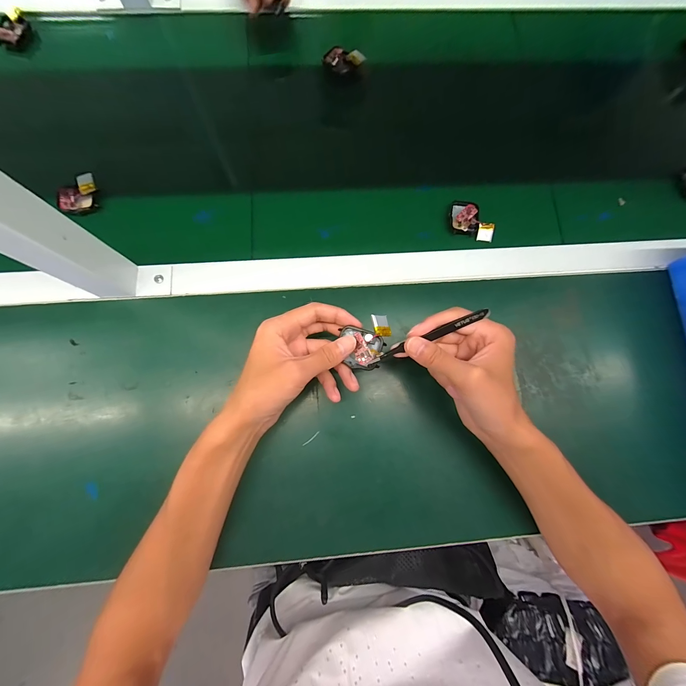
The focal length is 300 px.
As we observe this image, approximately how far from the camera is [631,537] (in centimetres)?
27.7

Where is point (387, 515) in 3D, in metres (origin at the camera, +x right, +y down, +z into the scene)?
(0.049, 0.188, 0.325)

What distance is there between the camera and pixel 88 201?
37.2 cm

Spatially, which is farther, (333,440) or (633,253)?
(633,253)

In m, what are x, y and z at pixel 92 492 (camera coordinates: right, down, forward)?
(-0.262, 0.156, 0.311)

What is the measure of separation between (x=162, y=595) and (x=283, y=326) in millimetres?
248

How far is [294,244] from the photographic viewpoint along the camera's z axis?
37.4 centimetres

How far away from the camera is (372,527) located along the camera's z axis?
0.323 metres

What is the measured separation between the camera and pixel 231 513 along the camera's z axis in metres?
0.310

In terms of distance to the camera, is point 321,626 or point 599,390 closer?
point 321,626

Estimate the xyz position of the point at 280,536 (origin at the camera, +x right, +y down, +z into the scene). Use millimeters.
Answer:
(-66, 205, 316)

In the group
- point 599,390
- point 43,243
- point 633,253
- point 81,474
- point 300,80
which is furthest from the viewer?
point 300,80

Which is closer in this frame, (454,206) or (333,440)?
(333,440)

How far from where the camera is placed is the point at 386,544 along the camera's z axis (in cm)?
32.1

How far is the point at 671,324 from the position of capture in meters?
0.379

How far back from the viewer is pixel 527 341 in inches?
14.38

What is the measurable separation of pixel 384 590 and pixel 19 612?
1.224m

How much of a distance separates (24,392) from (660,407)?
0.737m

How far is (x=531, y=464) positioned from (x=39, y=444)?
496 mm

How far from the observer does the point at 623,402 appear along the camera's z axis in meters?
0.358

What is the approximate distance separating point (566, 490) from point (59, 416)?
51.8 cm

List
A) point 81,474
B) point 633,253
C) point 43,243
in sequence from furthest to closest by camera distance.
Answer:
1. point 633,253
2. point 81,474
3. point 43,243

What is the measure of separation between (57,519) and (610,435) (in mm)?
621
